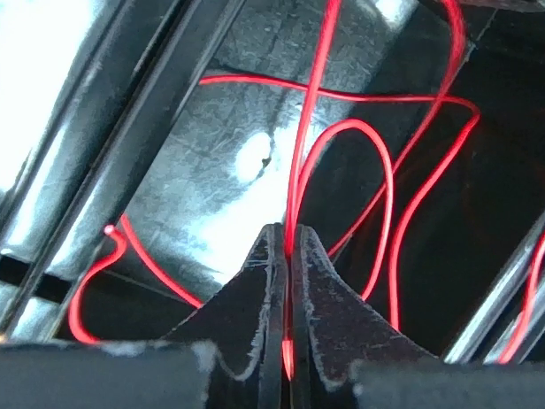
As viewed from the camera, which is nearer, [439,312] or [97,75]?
[97,75]

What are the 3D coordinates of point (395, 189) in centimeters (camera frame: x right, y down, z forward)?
(4.9, -0.6, 22.7)

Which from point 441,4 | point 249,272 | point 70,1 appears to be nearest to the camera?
point 249,272

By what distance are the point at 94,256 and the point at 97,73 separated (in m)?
0.041

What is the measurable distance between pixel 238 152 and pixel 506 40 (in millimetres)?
104

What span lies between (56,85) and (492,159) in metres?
0.147

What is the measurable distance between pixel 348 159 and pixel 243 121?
0.045m

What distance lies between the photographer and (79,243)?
130mm

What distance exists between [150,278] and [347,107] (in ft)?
0.326

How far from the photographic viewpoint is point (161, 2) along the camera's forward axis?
11.5cm

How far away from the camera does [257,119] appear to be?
20.9 centimetres

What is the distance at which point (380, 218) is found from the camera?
0.227 meters

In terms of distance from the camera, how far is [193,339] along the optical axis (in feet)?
0.260

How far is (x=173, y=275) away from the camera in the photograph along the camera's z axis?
0.742 ft

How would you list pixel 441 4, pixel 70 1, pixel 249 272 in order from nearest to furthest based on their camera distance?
1. pixel 249 272
2. pixel 70 1
3. pixel 441 4

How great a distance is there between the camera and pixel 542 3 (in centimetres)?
13.5

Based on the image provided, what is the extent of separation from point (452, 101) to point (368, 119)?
1.31 inches

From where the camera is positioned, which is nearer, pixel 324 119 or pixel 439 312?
pixel 439 312

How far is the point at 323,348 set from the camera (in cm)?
7.4

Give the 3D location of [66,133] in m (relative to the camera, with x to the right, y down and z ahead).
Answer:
(-0.043, -0.015, 0.121)

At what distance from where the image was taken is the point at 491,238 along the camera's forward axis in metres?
0.176

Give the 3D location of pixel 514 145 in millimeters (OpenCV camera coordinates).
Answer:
(78, -19, 182)

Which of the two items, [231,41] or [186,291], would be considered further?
[186,291]
